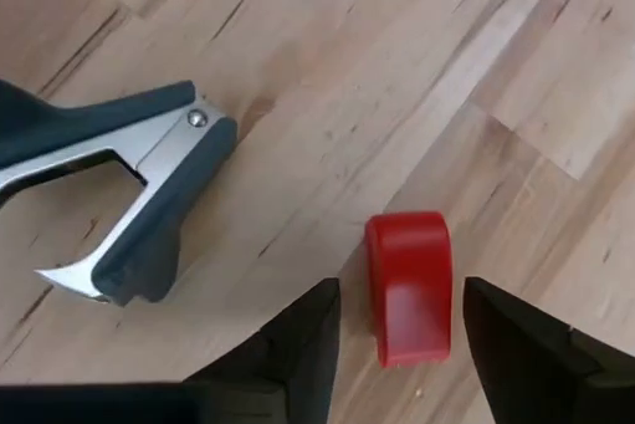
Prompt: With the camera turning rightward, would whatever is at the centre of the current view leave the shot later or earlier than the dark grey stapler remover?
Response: Later.

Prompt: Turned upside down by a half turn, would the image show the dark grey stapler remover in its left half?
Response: No.

